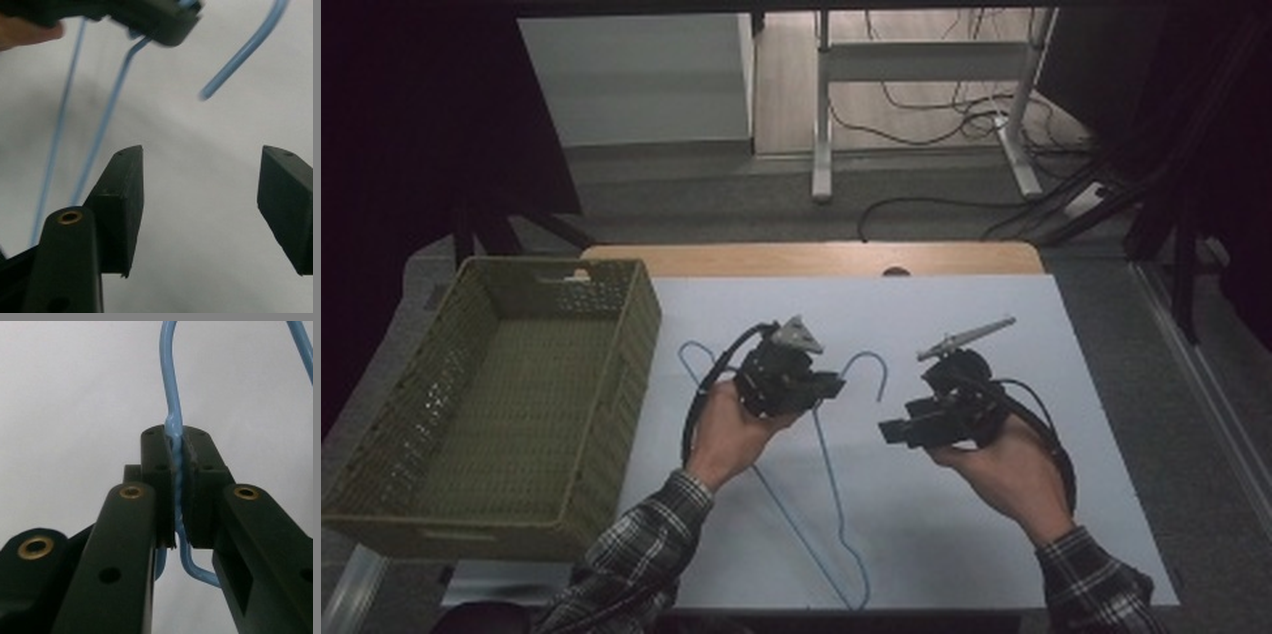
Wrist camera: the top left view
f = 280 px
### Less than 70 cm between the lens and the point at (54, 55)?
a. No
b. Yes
b

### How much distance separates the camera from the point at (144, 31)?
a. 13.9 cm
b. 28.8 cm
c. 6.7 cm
a

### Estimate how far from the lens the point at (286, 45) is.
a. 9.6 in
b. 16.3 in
a

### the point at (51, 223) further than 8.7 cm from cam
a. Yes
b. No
b

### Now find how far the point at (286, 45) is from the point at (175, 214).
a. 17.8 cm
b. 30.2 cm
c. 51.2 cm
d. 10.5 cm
a

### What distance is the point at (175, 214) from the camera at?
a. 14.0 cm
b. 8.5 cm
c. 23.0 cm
c

